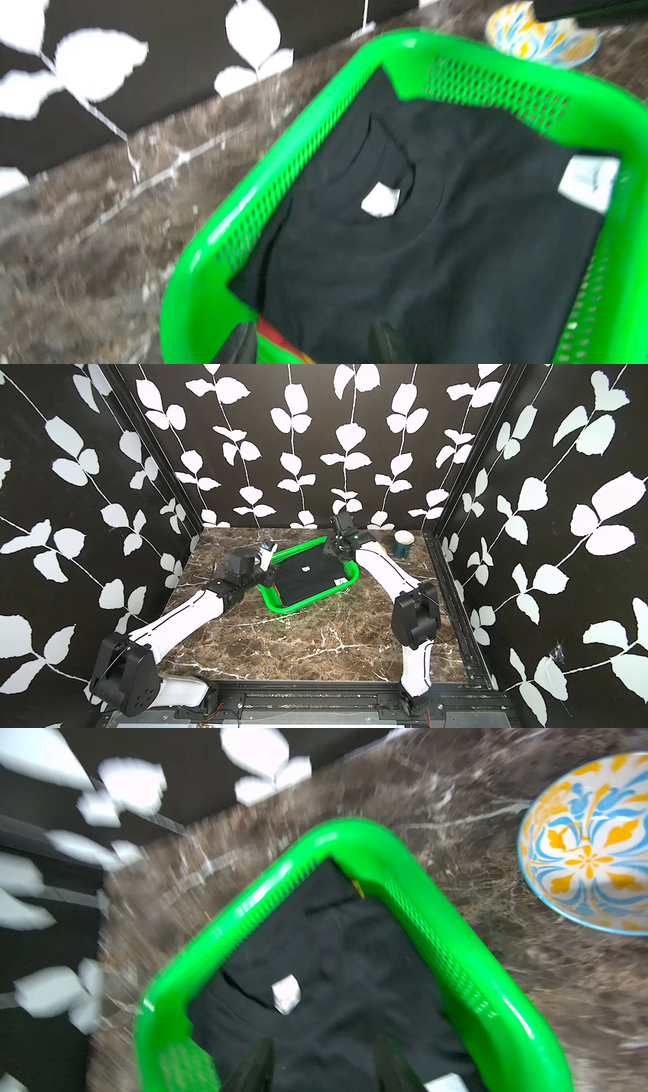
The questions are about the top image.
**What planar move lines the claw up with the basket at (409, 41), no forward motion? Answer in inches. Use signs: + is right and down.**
[4.0, -3.1]

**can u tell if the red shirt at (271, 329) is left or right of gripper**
left

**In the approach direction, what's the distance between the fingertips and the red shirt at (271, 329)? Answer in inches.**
3.8

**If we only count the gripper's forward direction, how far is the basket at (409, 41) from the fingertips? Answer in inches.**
9.9

